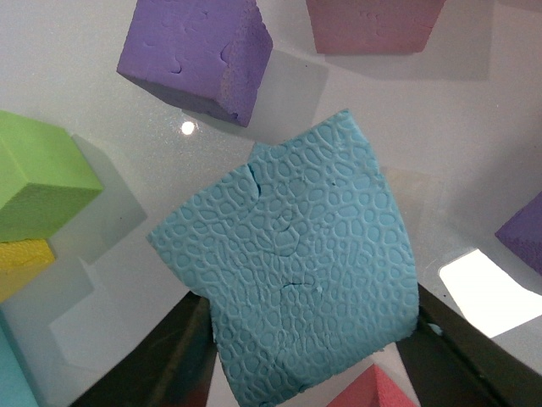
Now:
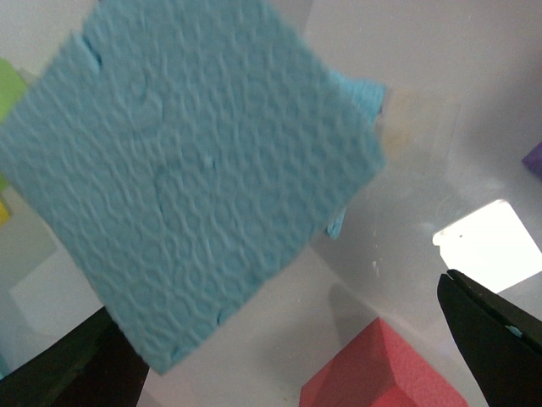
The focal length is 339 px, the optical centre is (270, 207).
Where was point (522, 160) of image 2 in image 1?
[495, 233]
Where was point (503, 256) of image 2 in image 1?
[481, 313]
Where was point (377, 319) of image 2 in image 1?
[372, 365]
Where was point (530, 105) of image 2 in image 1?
[501, 187]
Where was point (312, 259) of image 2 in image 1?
hidden
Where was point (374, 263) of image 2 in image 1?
hidden
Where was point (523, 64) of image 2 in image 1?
[494, 153]
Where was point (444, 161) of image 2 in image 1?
[430, 230]
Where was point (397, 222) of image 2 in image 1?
hidden
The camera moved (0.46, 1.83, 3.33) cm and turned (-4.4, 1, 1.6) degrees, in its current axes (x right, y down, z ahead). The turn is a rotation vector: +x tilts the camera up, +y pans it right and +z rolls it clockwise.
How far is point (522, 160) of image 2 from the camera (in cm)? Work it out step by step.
Same point in image 1: (495, 233)
Lens distortion: small
With the camera's turn undone = (495, 233) rotated by (4.4, -1, -1.6) degrees = (486, 201)
Shift in y = 201 - 160 = 41 px
Pixels from centre = 201 - 207 = -6 px
Depth = (focal length * move down - pixels from centre * move ahead) / shift = (339 * 1.83 - (-6) * 3.33) / 41 = (620.37 - (-19.98)) / 41 = 640.35 / 41 = 15.6 cm
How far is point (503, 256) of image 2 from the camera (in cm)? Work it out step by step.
Same point in image 1: (481, 313)
Lens distortion: small
With the camera's turn undone = (481, 313) rotated by (4.4, -1, -1.6) degrees = (471, 278)
Shift in x = 471 - 503 = -32 px
Pixels from centre = 471 - 270 = 201 px
Depth = (focal length * move right - pixels from centre * move ahead) / shift = (339 * 0.46 - 201 * 3.33) / (-32) = (155.94 - 669.33) / (-32) = -513.39 / (-32) = 16.0 cm
